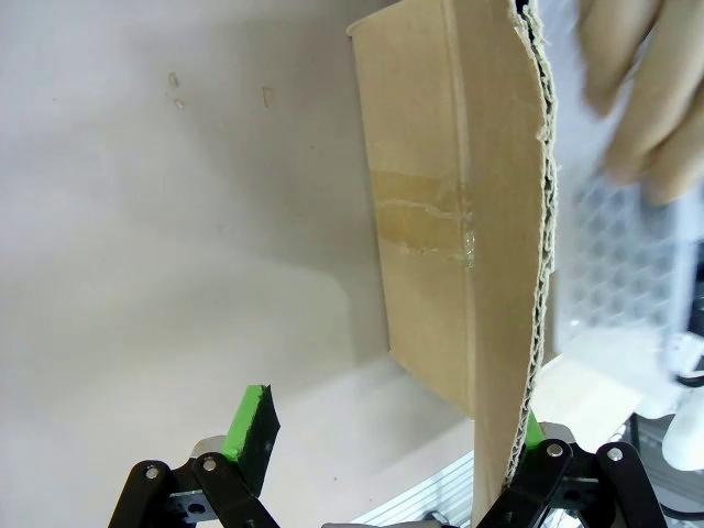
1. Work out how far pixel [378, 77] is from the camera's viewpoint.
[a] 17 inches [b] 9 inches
b
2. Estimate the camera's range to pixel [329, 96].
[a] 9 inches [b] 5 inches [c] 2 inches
a
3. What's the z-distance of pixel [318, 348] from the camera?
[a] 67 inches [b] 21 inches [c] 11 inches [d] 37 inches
c
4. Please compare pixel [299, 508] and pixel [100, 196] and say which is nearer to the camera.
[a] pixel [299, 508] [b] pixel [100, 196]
b
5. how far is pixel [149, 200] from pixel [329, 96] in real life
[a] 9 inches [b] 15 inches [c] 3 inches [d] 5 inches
d
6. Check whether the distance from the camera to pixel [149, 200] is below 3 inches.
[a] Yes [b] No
b
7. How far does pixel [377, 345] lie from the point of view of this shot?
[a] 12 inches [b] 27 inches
a
